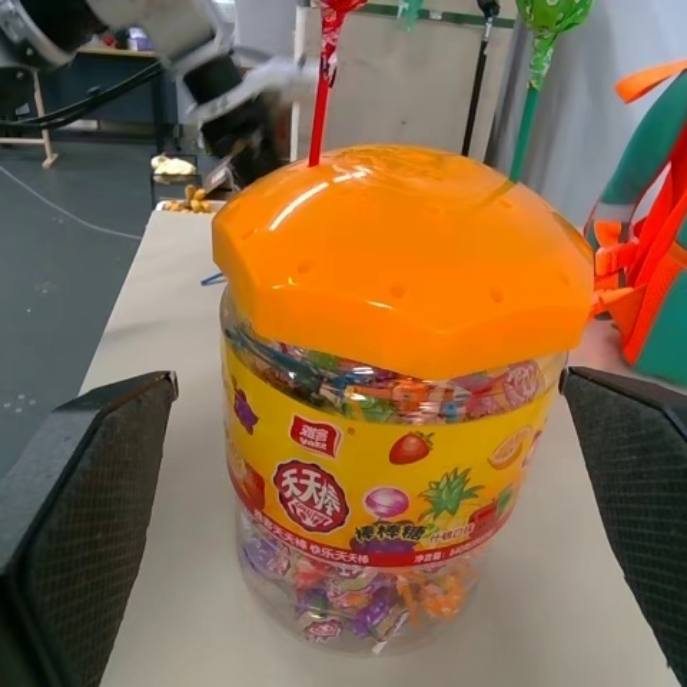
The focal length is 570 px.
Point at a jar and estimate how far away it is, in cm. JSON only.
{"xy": [391, 417], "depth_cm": 15.9}
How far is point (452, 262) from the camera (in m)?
0.155
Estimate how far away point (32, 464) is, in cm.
6.6
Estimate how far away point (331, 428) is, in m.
0.165
